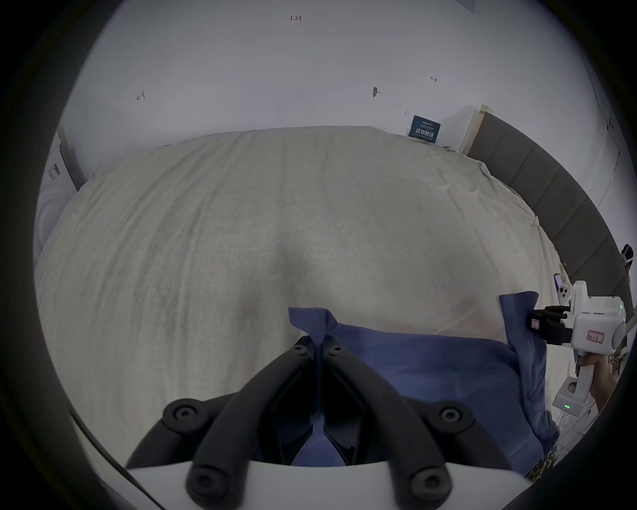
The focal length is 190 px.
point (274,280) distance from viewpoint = 21 centimeters
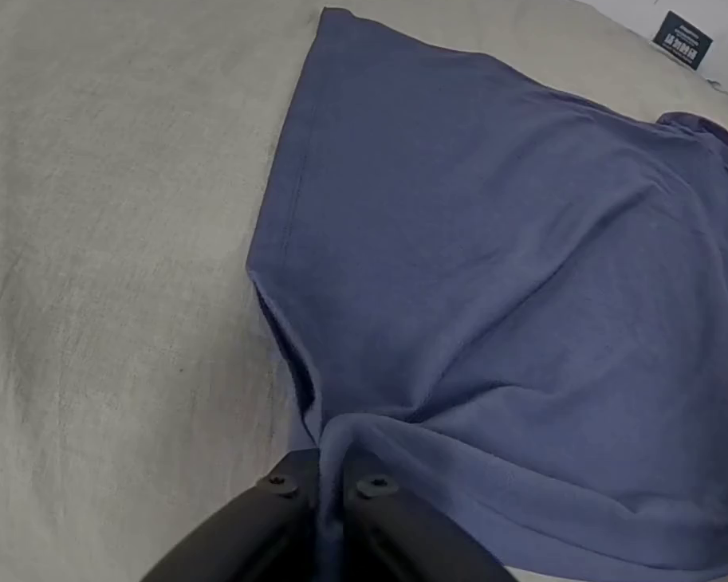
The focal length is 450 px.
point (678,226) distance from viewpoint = 38 centimeters
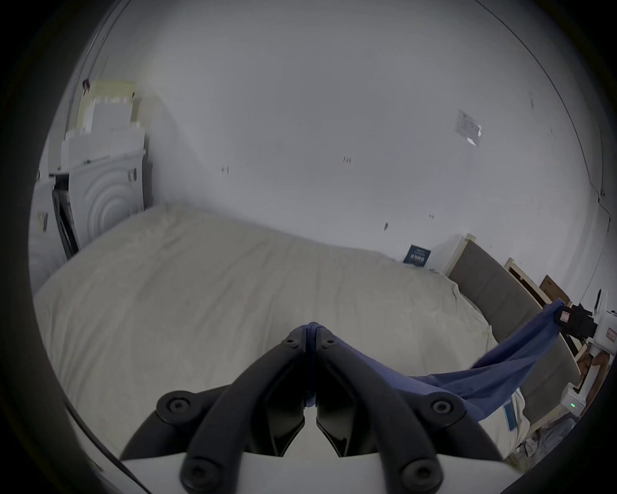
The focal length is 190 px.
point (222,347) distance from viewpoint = 38 centimeters
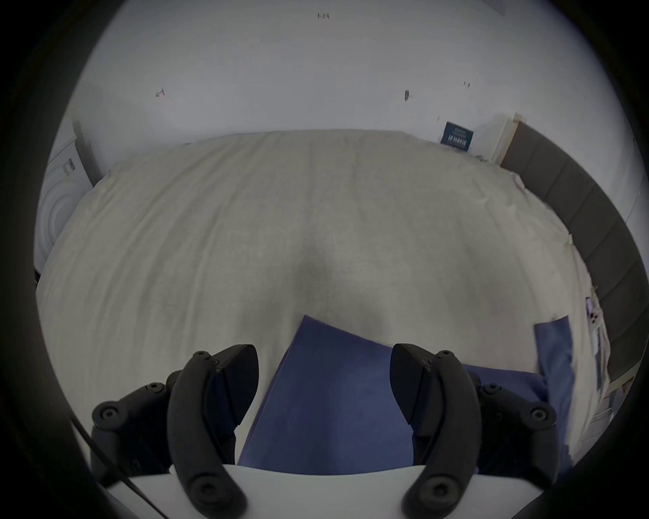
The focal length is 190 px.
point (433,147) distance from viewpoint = 56 centimeters
